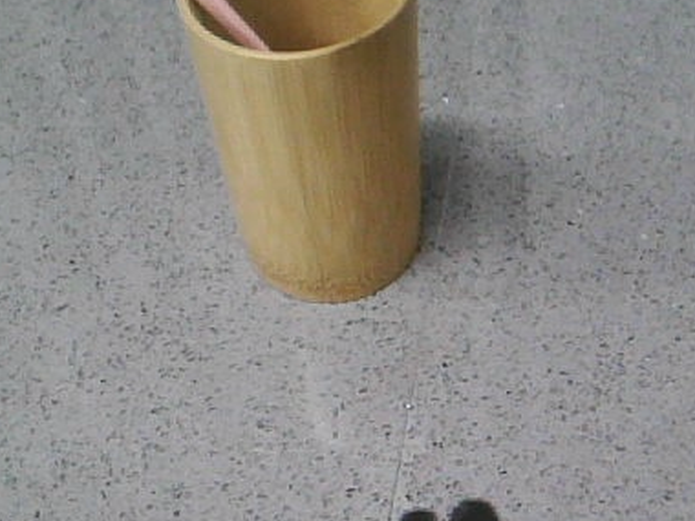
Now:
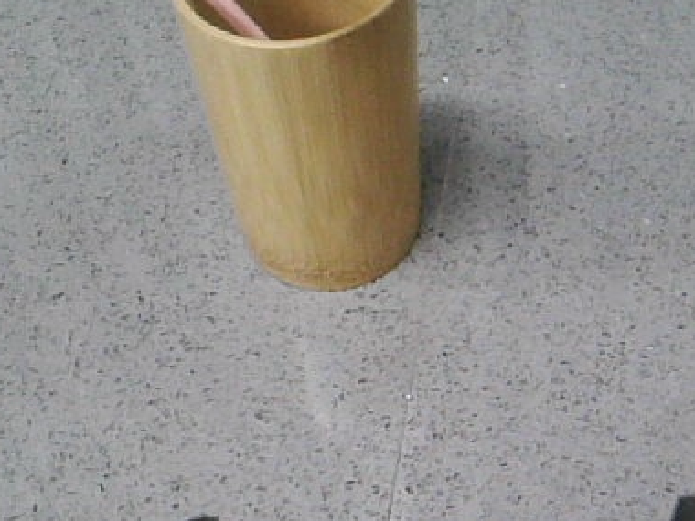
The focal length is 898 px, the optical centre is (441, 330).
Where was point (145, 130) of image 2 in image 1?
[150, 148]
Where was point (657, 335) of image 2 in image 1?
[655, 346]
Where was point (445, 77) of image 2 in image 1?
[445, 98]
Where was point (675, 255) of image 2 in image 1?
[672, 268]
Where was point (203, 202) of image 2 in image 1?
[207, 216]
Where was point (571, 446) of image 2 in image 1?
[570, 455]
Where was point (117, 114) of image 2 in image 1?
[123, 132]
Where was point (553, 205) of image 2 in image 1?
[551, 220]
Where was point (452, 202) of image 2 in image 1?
[452, 217]
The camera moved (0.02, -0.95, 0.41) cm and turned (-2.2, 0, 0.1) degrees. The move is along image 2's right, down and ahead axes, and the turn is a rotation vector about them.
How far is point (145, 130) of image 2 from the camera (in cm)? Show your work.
Same point in image 1: (150, 148)
Lens distortion: small
Without the rotation = (150, 148) rotated by (2.2, 0, -0.1) degrees = (147, 112)
Parallax in y = 112 - 130 = -18 px
Pixels from centre = 112 - 330 = -218 px
Depth = (focal length * move down - pixels from centre * move ahead) / parallax = (898 * (-0.95) - (-218) * 0.41) / (-18) = (-853.1 - (-89.38)) / (-18) = -763.72 / (-18) = 42.4 cm
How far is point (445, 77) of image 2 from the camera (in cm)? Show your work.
Same point in image 1: (445, 98)
Lens distortion: small
Without the rotation = (445, 98) rotated by (2.2, 0, -0.1) degrees = (445, 61)
Parallax in y = 61 - 77 = -16 px
Pixels from centre = 61 - 330 = -269 px
Depth = (focal length * move down - pixels from centre * move ahead) / parallax = (898 * (-0.95) - (-269) * 0.41) / (-16) = (-853.1 - (-110.29)) / (-16) = -742.81 / (-16) = 46.4 cm
